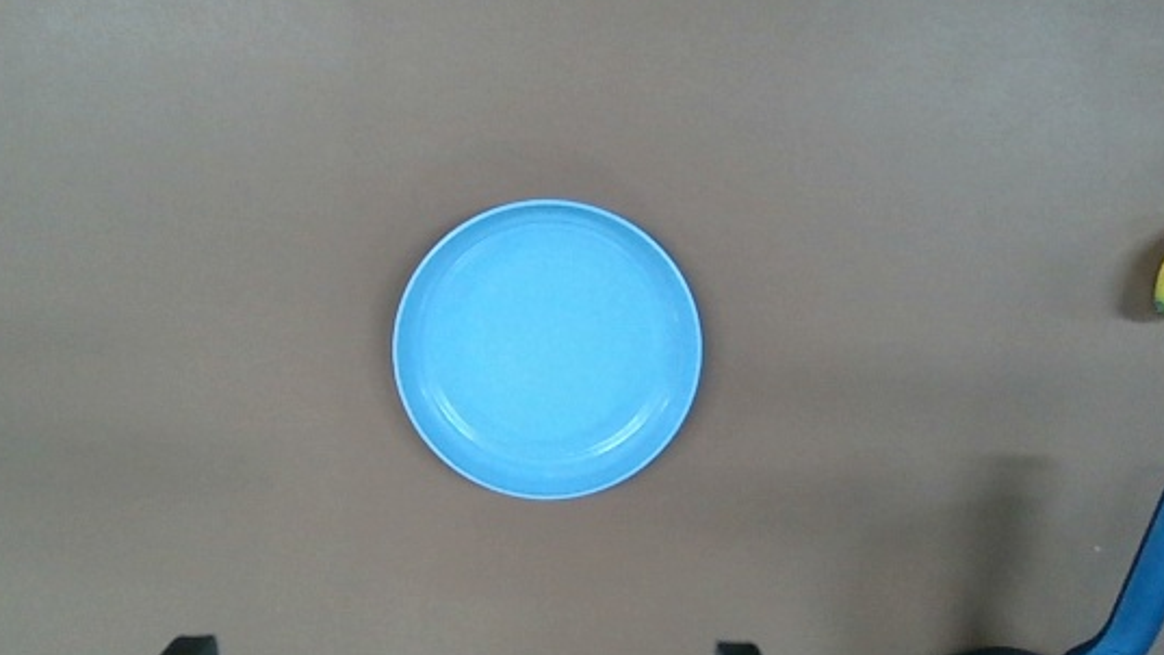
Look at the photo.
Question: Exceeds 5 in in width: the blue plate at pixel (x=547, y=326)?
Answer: Yes.

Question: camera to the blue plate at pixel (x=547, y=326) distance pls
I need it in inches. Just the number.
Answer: 22.0

